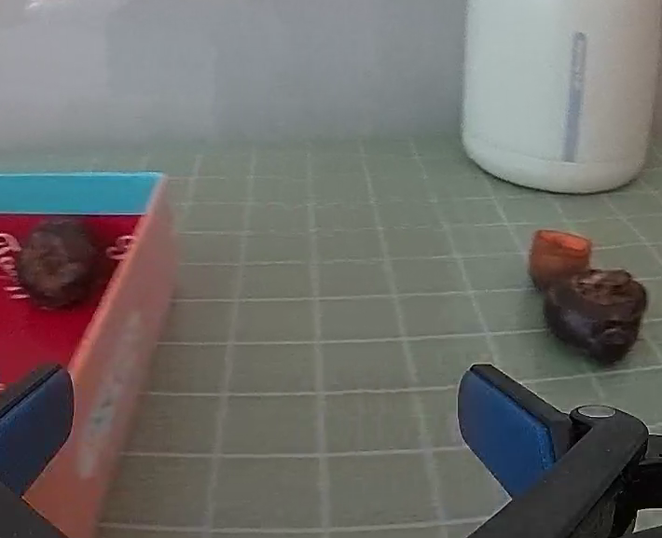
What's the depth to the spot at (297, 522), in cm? 20.9 centimetres
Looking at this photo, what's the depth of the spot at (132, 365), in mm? 243 millimetres
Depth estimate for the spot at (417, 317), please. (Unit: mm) 305 millimetres
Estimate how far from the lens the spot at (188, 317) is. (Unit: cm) 30.6 centimetres
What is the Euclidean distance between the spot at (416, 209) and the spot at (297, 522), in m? 0.229 metres
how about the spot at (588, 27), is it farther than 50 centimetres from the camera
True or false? false
